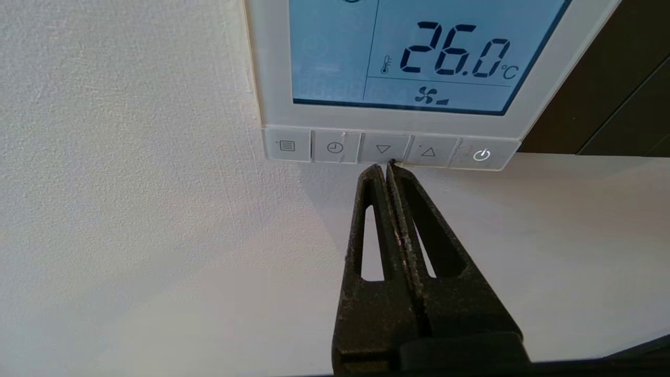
Operator: How far back from the lens is the surface at (66, 212) in inches? Round it. Just the number.
Robot: 6
Operator: How far back from the lens is the surface at (64, 52) in inches? Round it. Just the number.
Robot: 4
Operator: How far back from the lens is the surface at (259, 209) in inches? Round it. Just the number.
Robot: 6
Operator: How far back from the lens is the surface at (175, 336) in inches? Round it. Just the number.
Robot: 11
Operator: How far back from the lens is the surface at (272, 134) in inches? Round it. Just the number.
Robot: 4
Operator: How far back from the lens is the surface at (606, 89) in inches? Round it. Just the number.
Robot: 4
Operator: From where this photo was taken, how far away is the surface at (200, 209) in inches? Round it. Just the number.
Robot: 6
